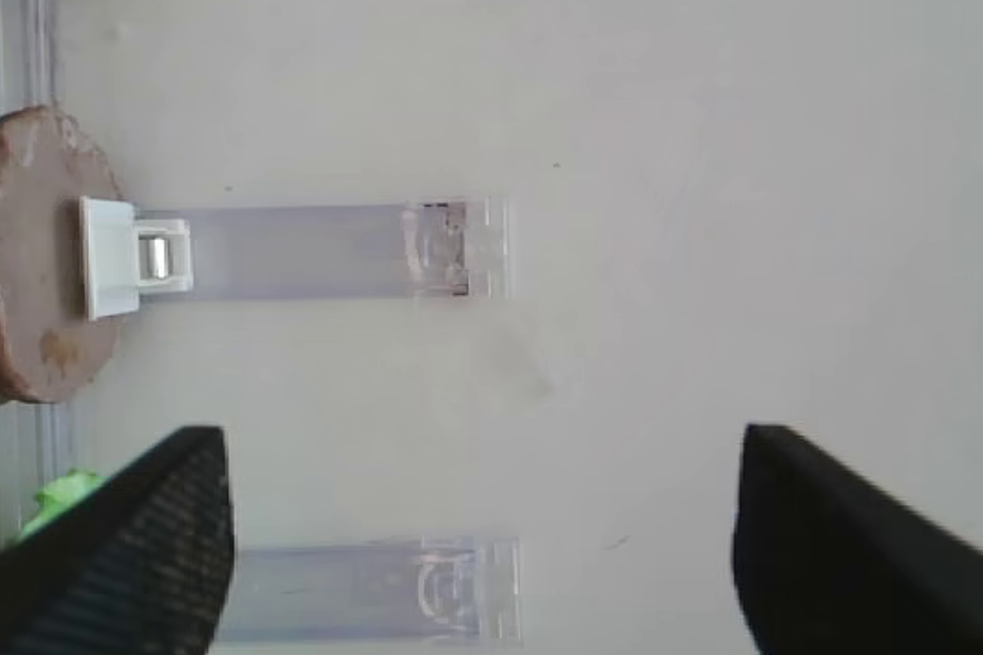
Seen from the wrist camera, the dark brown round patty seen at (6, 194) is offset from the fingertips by 12.9 cm to the left.
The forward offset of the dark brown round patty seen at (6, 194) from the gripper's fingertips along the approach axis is 13.6 cm.
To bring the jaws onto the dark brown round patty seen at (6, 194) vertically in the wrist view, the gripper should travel 0.4 cm up.
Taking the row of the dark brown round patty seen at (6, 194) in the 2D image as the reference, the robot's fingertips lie below it.
